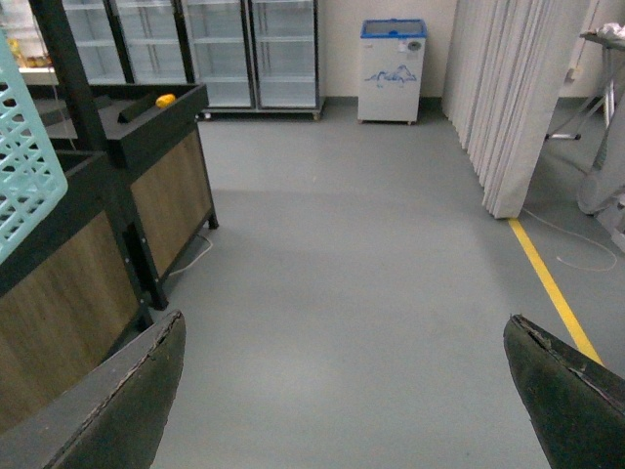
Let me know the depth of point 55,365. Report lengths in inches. 36.2
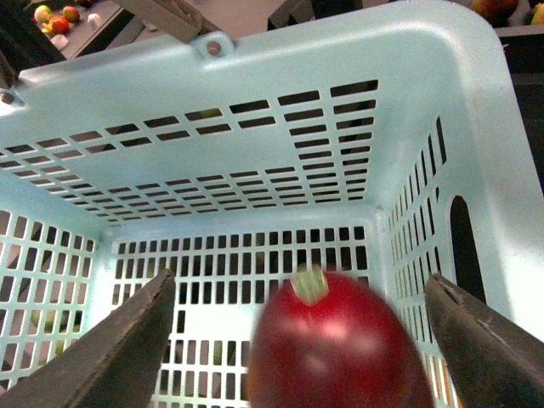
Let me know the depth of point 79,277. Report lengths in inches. 14.4
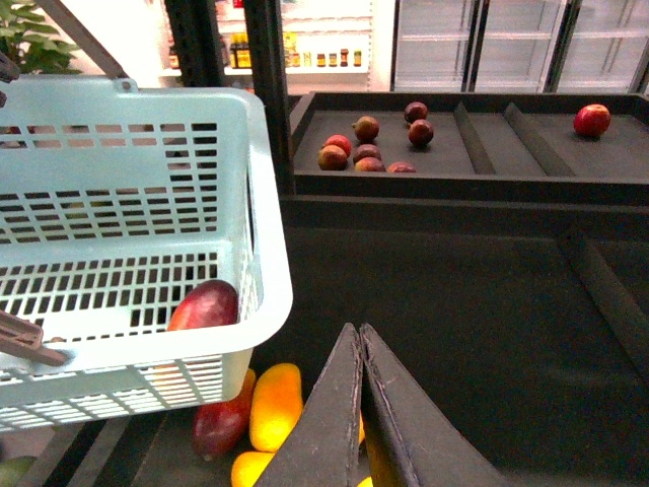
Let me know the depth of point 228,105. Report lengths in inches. 16.0
